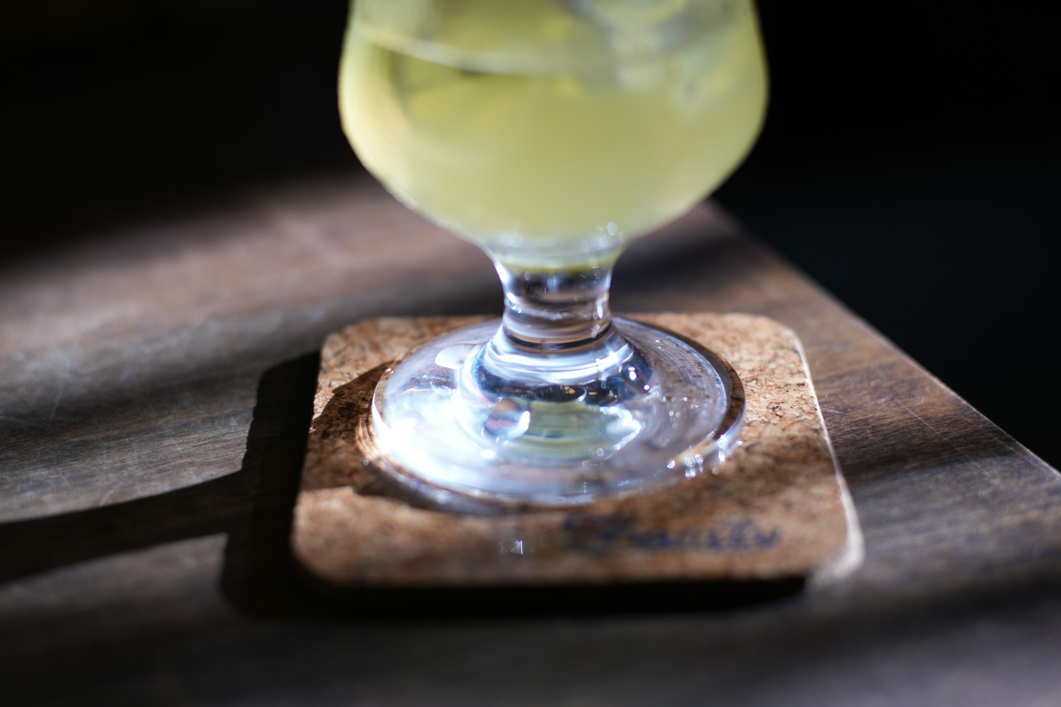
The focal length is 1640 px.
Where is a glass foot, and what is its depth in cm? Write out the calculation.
Location: (554, 417)
Opposite edges: (372, 426), (742, 407)
Apparent size = √((742 - 372)² + (426 - 407)²) = 370 px
True size ≈ 6.8 cm
Depth = focal length × true size / apparent size = 1640 × 6.8 / 370 = 30.1 cm
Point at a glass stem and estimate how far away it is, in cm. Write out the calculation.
Location: (556, 307)
Opposite edges: (505, 307), (608, 306)
Apparent size = √((608 - 505)² + (307 - 306)²) = 103 px
True size ≈ 1.9 cm
Depth = focal length × true size / apparent size = 1640 × 1.9 / 103 = 30.3 cm
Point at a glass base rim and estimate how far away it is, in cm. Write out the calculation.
Location: (532, 501)
Opposite edges: (372, 460), (742, 425)
Apparent size = √((742 - 372)² + (460 - 425)²) = 372 px
True size ≈ 6.5 cm
Depth = focal length × true size / apparent size = 1640 × 6.5 / 372 = 28.7 cm
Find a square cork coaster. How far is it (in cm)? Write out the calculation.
Location: (596, 538)
Opposite edges: (299, 492), (842, 483)
Apparent size = √((842 - 299)² + (492 - 483)²) = 543 px
True size ≈ 9.1 cm
Depth = focal length × true size / apparent size = 1640 × 9.1 / 543 = 27.5 cm
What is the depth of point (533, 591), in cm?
26.0
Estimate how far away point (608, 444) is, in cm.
29.0
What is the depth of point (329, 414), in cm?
31.0
